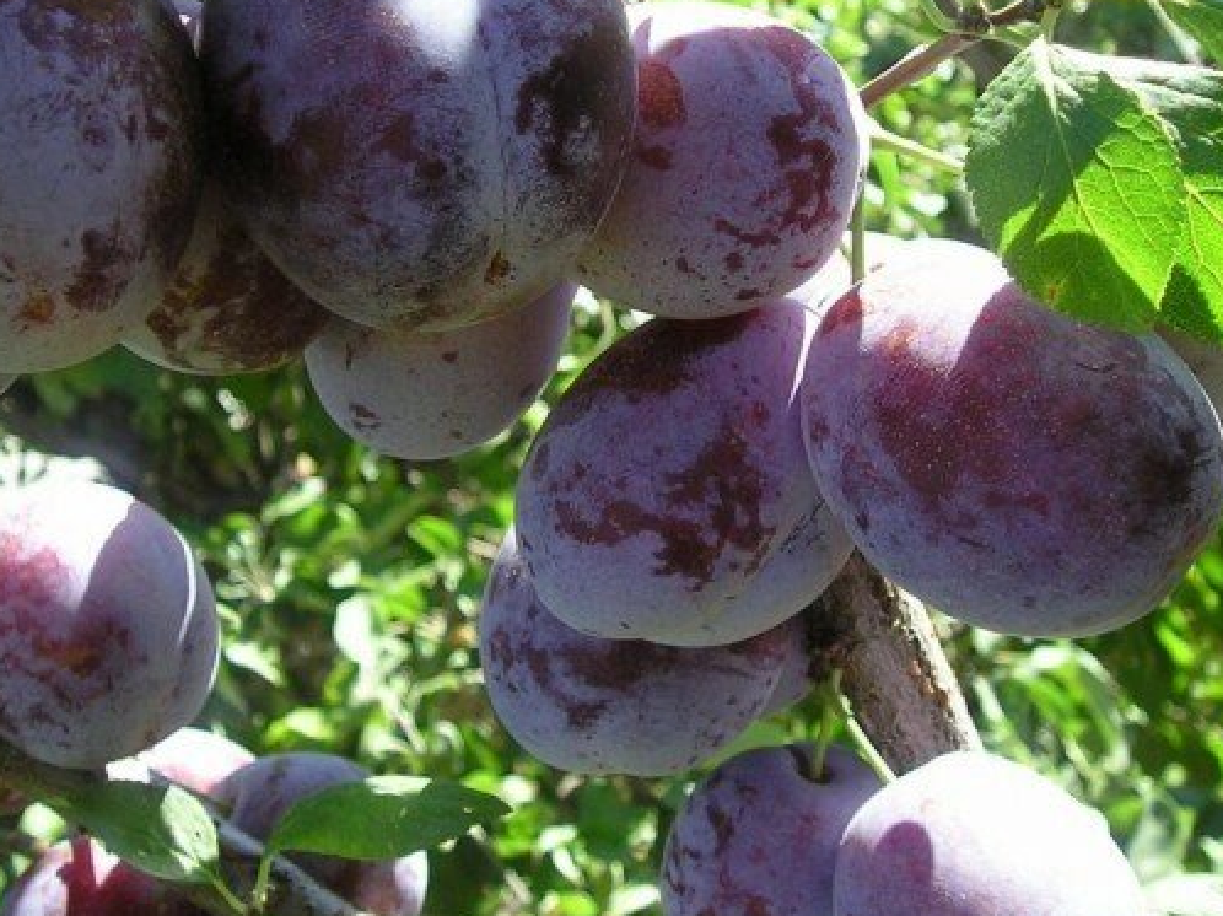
The camera's distance to pixel [222, 777] is greater than its distance to pixel [261, 313] by 13 cm.
Along the camera's viewing axis, the plum at [418, 92] is 25 cm out.
The photo places pixel [401, 175] at a depth of 25 cm.
Judging by eye, the green leaf at [1076, 185] is 27 cm from the camera.
Pixel [394, 141] sits 25 cm from the camera.
In the real scene, the green leaf at [1076, 185] and the plum at [418, 92] are separated by 7 cm, point to point.
